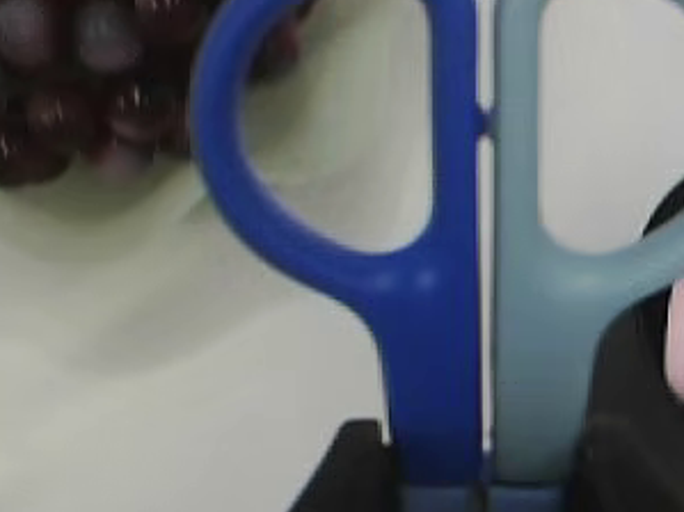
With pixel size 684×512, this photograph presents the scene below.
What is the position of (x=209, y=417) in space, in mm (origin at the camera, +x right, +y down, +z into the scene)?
(-38, 47, 339)

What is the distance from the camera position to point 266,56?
13.04 inches

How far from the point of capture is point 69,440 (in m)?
0.337

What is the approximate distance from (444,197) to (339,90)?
23.6 cm

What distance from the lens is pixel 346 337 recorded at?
0.348 m

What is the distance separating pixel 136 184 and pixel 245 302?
0.049 metres

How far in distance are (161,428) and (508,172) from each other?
253 millimetres

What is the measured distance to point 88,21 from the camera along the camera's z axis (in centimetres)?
30.1

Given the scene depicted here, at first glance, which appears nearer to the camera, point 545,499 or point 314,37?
point 545,499

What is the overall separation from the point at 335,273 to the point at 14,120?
0.231 metres

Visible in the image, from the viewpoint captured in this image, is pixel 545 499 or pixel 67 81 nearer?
pixel 545 499

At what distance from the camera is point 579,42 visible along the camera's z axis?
388mm

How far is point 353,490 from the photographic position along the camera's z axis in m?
0.099

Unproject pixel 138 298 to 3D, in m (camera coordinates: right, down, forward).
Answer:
(-0.061, 0.013, 0.352)

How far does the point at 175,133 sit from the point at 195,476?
0.098 metres

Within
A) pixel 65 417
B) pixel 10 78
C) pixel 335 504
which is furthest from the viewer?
pixel 65 417

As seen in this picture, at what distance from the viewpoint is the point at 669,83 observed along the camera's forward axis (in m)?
0.382

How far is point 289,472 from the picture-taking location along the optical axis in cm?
33.4

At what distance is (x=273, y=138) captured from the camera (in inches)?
14.15

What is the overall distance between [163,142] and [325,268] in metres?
0.225

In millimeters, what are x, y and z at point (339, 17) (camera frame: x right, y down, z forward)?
(-1, -77, 361)

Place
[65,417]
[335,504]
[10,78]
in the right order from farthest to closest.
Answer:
[65,417] > [10,78] > [335,504]
